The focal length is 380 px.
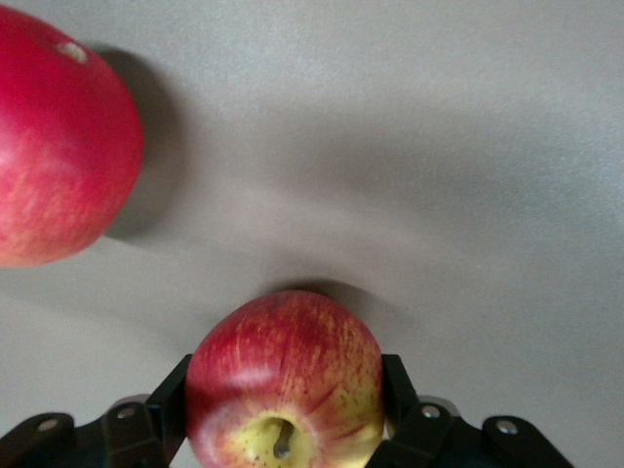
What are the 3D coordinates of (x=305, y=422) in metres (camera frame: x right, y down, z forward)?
(-0.003, 0.056, 0.115)

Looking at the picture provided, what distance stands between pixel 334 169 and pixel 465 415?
13.7 cm

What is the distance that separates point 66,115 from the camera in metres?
0.10

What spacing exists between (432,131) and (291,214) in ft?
0.21

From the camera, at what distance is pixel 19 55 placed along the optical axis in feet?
0.32

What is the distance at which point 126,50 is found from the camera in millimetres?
145

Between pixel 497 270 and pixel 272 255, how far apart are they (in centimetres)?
9.7

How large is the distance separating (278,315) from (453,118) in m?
0.10

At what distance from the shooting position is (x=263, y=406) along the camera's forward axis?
4.54 inches

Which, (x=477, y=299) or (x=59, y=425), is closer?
(x=59, y=425)

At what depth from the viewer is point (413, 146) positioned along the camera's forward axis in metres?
0.15

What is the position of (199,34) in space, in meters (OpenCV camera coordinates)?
(-0.043, -0.076, 0.141)

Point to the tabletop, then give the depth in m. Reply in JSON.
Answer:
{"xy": [439, 175], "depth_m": 0.149}

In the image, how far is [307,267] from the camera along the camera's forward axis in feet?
0.55

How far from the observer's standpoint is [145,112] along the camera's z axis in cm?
15.2

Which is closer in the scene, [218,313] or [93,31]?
[93,31]

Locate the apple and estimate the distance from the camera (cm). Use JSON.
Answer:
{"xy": [284, 381], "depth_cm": 11.5}

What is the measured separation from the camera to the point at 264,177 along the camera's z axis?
15.6 cm
